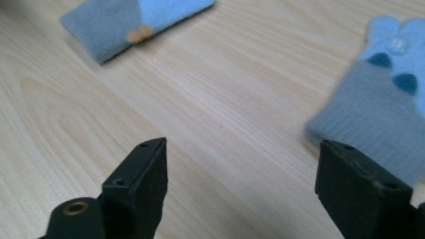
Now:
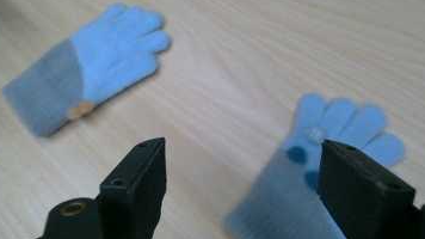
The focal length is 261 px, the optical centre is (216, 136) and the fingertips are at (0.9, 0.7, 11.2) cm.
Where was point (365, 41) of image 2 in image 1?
out of view
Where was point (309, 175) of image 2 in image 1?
[398, 78]
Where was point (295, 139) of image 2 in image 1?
[374, 50]
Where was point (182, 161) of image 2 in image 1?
[248, 80]
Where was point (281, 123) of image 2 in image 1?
[351, 44]
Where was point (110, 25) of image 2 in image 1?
out of view
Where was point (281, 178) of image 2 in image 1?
[364, 85]
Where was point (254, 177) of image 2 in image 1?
[330, 91]
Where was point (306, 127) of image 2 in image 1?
[383, 40]
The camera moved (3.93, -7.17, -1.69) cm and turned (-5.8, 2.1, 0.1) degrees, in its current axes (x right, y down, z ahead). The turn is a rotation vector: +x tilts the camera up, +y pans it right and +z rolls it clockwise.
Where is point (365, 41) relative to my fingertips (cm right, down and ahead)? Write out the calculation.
Match in image 1: out of view, so can't triangulate
Depth by eye: about 21.3 cm
Right of the camera = (x - centre x) * depth / focal length = (365 - 216) * 21.3 / 261 = 12.2 cm
Down from the camera = (y - centre y) * depth / focal length = (41 - 136) * 21.3 / 261 = -7.8 cm
Offset = (right, down, depth) - fingertips = (12.2, -7.8, 21.3) - (0.9, 0.7, 11.2) = (11.3, -8.5, 10.1) cm
Would the fingertips close on that exact spot? no
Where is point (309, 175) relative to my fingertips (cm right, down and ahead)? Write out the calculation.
Match in image 1: (398, 78)
Lens distortion: small
With the camera's turn undone = (398, 78) rotated by (5.8, -2.1, -0.1) degrees = (389, 51)
Disparity in y = 51 - 175 = -124 px
Pixels from centre = 51 - 136 = -85 px
Depth = (focal length * move down - pixels from centre * move ahead) / disparity = (261 * (-7.17) - (-85) * (-1.69)) / (-124) = (-1871.37 - 143.65) / (-124) = -2015.02 / (-124) = 16.3 cm
Right of the camera = (x - centre x) * depth / focal length = (309 - 216) * 16.3 / 261 = 5.8 cm
Down from the camera = (y - centre y) * depth / focal length = (175 - 136) * 16.3 / 261 = 2.4 cm
Offset = (right, down, depth) - fingertips = (5.8, 2.4, 16.3) - (0.9, 0.7, 11.2) = (4.9, 1.7, 5.1) cm
Would the fingertips close on that exact spot? no
